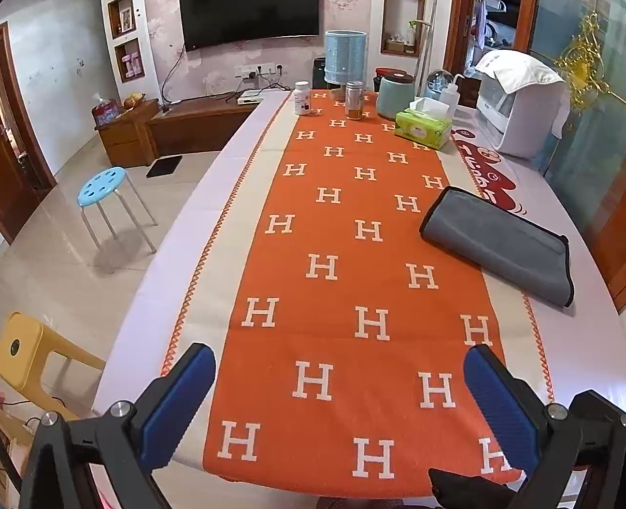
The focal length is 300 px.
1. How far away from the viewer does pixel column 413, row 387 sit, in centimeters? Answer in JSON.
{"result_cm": 31.4}
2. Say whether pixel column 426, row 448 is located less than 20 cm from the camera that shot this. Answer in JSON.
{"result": false}
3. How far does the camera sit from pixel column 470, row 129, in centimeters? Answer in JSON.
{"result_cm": 80.4}
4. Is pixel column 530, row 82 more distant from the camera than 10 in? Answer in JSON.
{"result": true}
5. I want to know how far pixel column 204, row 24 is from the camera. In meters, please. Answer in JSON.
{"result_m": 1.700}
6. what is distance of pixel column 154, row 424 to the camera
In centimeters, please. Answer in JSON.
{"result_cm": 6.5}
